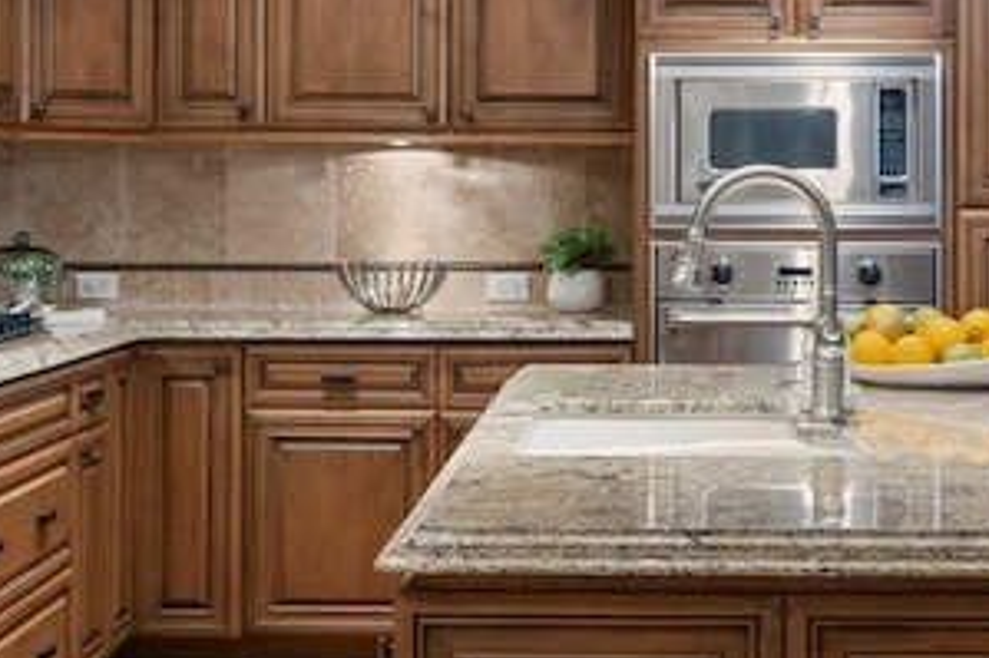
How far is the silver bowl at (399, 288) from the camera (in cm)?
537.1
